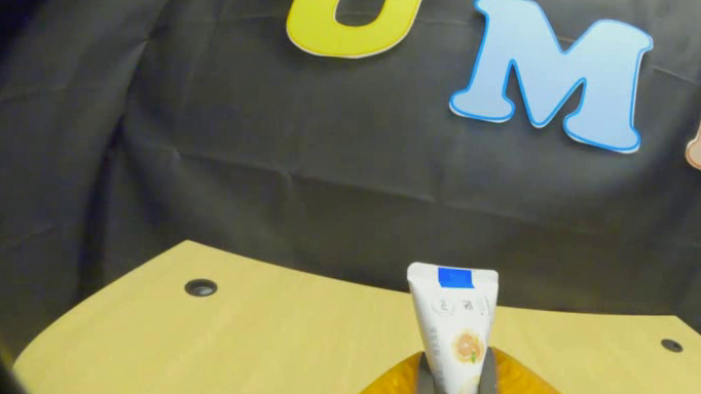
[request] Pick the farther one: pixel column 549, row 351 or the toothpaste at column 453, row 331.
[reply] pixel column 549, row 351
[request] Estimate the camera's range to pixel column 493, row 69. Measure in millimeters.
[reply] 479 mm
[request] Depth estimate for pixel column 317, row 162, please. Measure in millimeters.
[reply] 598 mm
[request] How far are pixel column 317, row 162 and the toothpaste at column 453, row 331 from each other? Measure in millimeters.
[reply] 513 mm
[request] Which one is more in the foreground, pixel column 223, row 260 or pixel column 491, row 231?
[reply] pixel column 491, row 231
